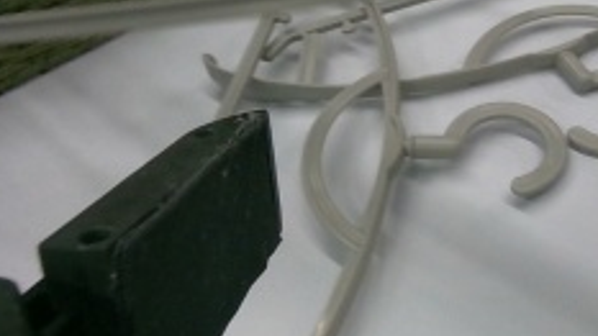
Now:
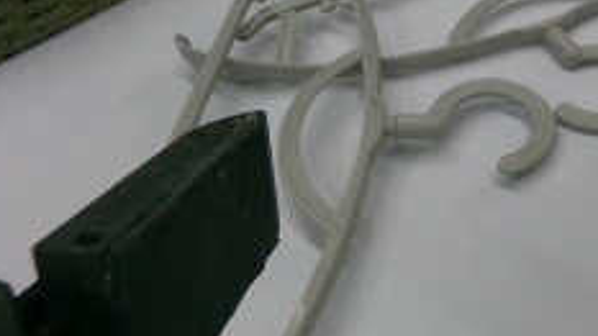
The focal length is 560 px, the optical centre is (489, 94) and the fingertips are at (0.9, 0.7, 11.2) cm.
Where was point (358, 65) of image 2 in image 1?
[377, 86]
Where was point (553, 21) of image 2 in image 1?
[565, 47]
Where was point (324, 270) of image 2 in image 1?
[345, 284]
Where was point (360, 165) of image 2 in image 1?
[379, 183]
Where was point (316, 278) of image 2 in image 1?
[337, 292]
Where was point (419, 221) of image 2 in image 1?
[435, 239]
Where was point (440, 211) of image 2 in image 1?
[455, 229]
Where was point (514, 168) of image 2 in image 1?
[527, 188]
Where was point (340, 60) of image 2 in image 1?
[361, 81]
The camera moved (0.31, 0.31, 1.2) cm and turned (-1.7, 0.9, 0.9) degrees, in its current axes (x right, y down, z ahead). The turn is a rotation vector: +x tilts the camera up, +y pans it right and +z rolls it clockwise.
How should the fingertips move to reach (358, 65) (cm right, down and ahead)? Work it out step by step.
Match in image 1: (377, 86)
Lens distortion: small
Corrected for the turn = (377, 86) rotated by (1.7, -0.9, -0.9) degrees = (367, 71)
Parallax in x = 367 - 358 = 9 px, too small to triangulate
Depth by eye: about 32.1 cm
Right of the camera = (x - centre x) * depth / focal length = (358 - 489) * 32.1 / 560 = -7.5 cm
Down from the camera = (y - centre y) * depth / focal length = (65 - 94) * 32.1 / 560 = -1.7 cm
Offset = (right, down, depth) - fingertips = (-7.5, -1.7, 32.1) - (0.9, 0.7, 11.2) = (-8.4, -2.4, 20.9) cm
If I closed now, would that point be between the fingertips? no
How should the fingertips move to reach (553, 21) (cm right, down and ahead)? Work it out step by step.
Match in image 1: (565, 47)
Lens distortion: small
Corrected for the turn = (565, 47) rotated by (1.7, -0.9, -0.9) degrees = (555, 29)
Parallax in y = 29 - 21 = 8 px, too small to triangulate
Depth by eye: about 33.8 cm
Right of the camera = (x - centre x) * depth / focal length = (553 - 489) * 33.8 / 560 = 3.9 cm
Down from the camera = (y - centre y) * depth / focal length = (21 - 94) * 33.8 / 560 = -4.4 cm
Offset = (right, down, depth) - fingertips = (3.9, -4.4, 33.8) - (0.9, 0.7, 11.2) = (3.0, -5.1, 22.6) cm
If I closed now, would that point be between the fingertips? no
